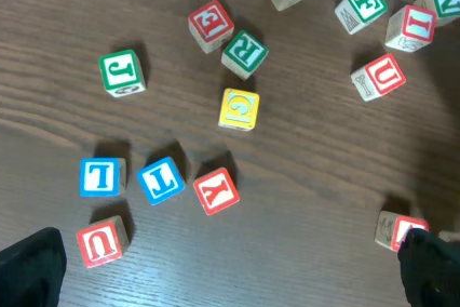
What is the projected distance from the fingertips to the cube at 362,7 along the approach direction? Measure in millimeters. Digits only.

255

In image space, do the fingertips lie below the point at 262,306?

no

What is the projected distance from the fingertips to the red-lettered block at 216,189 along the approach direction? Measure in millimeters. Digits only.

164

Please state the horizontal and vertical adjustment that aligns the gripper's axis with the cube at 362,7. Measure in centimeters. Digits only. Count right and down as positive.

11.8, -3.0

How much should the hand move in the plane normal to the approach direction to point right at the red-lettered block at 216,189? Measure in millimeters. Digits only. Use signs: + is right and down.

-10, 101

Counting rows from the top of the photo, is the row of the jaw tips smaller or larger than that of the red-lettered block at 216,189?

larger

